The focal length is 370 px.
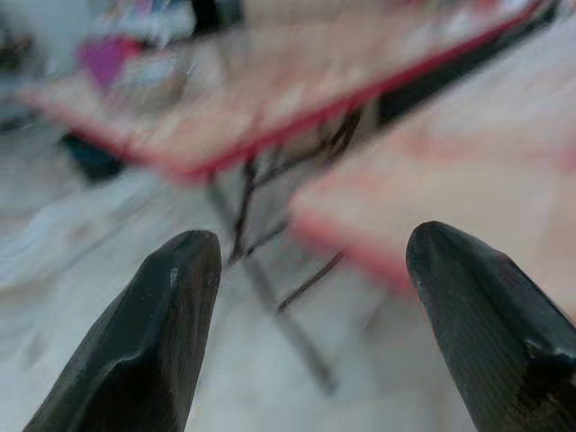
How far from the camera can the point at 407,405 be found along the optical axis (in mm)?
838

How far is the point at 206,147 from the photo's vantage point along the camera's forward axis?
333 mm

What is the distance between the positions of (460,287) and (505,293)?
1.1 cm

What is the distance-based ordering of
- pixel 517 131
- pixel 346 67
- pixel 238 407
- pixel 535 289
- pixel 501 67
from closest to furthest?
1. pixel 535 289
2. pixel 517 131
3. pixel 501 67
4. pixel 346 67
5. pixel 238 407

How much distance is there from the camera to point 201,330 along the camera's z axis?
3.30 inches

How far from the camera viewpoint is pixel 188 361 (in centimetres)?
7.3

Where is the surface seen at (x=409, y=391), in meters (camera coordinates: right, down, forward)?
(0.287, 0.418, 0.863)

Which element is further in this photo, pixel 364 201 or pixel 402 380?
pixel 402 380

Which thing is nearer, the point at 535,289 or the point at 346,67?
the point at 535,289

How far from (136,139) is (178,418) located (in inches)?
14.21

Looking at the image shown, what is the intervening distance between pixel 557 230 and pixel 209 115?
34.6cm

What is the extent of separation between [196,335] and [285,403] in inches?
35.39

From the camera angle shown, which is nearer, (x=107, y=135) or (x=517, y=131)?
(x=517, y=131)

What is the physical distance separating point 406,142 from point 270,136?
0.14 metres

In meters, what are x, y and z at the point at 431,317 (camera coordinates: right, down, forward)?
(0.036, 0.025, 0.091)

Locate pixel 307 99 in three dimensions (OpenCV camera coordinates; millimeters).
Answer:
(19, -131, 405)

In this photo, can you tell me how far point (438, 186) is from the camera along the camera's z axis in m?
0.22

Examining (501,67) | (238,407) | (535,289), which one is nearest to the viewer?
(535,289)

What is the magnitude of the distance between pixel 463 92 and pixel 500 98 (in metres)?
0.04

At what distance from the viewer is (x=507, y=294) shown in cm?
6.4

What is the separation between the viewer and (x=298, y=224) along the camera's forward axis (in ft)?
0.70

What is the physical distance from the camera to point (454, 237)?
0.09m

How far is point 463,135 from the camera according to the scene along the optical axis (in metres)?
0.27
